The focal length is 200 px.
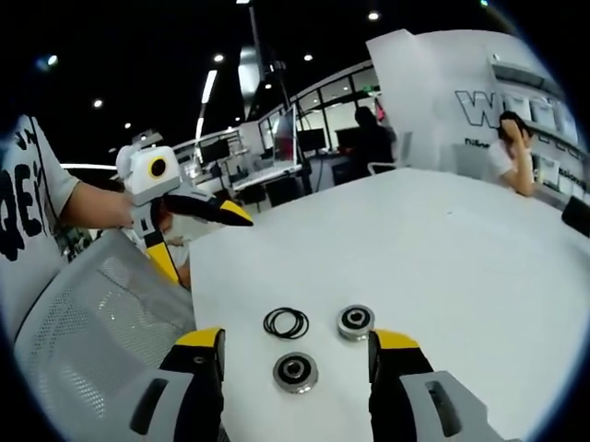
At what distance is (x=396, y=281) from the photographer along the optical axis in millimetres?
248

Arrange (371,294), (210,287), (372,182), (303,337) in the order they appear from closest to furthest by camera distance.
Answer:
(303,337), (371,294), (210,287), (372,182)

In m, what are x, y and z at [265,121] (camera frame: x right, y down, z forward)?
(-0.858, -3.085, 4.582)

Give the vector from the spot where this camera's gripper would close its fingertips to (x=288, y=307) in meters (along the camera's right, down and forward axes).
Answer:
(-0.016, 0.036, 0.125)

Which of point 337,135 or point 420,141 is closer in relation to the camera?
point 420,141

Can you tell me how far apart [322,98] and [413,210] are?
165.05 inches

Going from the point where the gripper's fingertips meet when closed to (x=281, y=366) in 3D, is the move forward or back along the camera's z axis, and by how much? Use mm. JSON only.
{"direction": "forward", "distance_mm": 28}

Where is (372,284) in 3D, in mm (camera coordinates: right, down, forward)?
(108, 70, 256)

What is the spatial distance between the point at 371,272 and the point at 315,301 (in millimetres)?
100

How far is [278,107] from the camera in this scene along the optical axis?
412.8cm

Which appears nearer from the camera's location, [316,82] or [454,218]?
[454,218]

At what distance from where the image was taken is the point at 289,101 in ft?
2.216

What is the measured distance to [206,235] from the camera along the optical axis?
1.867ft

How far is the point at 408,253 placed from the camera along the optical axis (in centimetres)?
29.8

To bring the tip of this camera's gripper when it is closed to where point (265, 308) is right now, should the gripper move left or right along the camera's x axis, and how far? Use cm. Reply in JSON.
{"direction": "left", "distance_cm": 4.8}

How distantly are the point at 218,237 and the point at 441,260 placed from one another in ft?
1.795

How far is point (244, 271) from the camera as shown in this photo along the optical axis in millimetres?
349

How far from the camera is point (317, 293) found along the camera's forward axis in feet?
0.871

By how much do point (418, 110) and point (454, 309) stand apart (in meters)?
2.408

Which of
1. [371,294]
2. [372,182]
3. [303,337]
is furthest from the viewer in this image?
[372,182]

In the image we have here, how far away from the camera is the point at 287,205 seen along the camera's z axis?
0.670 metres

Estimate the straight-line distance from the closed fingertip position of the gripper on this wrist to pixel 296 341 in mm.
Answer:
94

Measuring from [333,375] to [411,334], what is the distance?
9.6 centimetres

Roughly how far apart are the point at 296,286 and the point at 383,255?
0.515 ft

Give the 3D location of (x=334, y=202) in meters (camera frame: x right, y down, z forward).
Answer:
(0.120, -0.106, 0.613)

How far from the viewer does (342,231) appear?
0.420 m

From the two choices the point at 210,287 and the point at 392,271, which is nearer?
the point at 392,271
